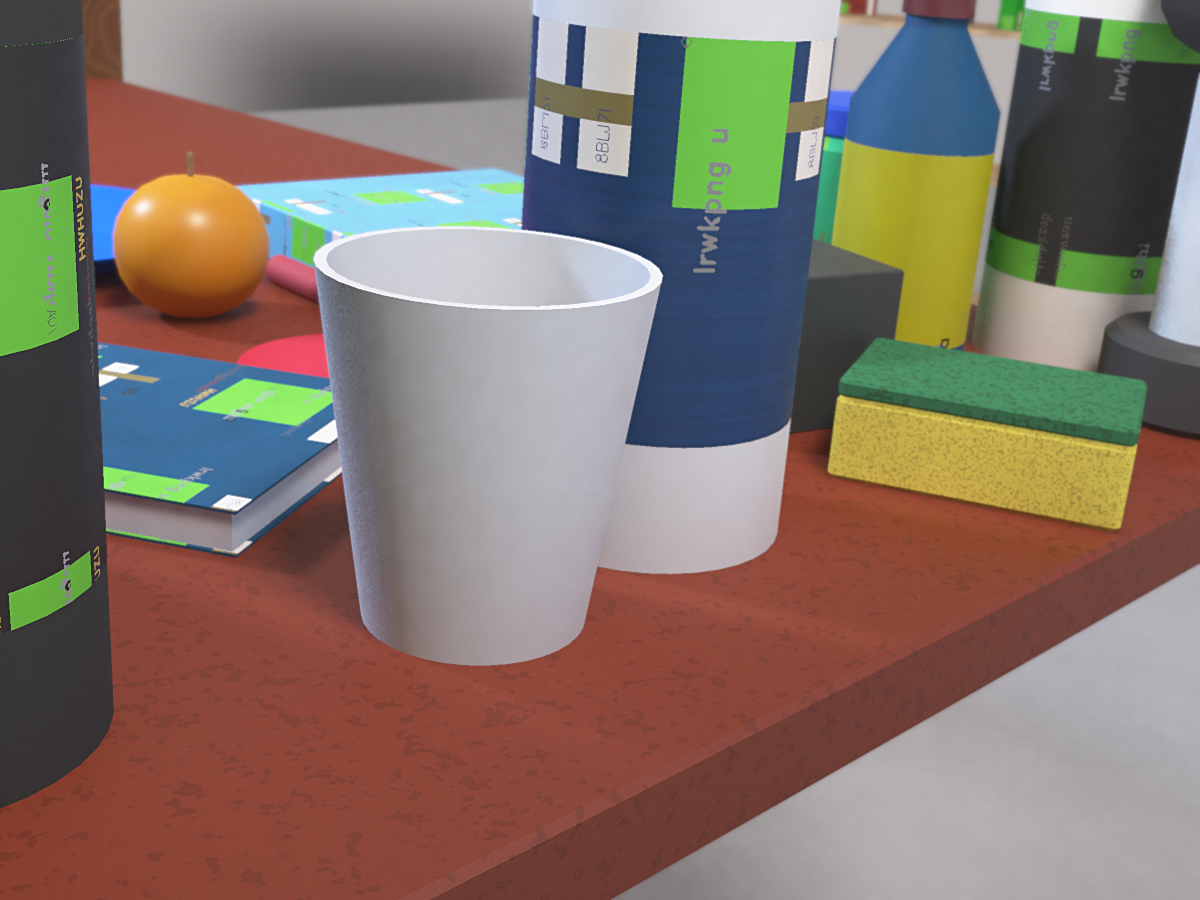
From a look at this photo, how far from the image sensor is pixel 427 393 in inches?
14.01

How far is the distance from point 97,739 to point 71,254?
11.2 cm

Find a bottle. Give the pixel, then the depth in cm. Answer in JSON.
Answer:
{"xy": [922, 168], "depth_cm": 62.2}

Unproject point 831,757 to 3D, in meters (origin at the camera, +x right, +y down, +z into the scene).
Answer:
(0.062, 0.082, 0.403)

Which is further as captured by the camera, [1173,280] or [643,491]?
[1173,280]

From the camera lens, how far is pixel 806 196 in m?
0.43

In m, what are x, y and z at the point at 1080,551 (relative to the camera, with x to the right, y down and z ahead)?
(0.156, 0.033, 0.491)

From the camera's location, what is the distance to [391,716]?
1.193ft

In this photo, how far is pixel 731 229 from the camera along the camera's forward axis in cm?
41.8

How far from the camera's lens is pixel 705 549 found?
1.485ft

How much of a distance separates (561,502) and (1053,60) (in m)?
0.39

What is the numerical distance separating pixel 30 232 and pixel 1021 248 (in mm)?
493

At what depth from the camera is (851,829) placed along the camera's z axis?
4.920ft

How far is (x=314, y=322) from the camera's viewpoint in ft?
2.23

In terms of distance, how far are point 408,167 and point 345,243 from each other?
687 mm

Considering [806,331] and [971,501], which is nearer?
[971,501]

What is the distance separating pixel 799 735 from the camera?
38.8 centimetres

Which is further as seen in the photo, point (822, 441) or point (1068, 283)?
point (1068, 283)
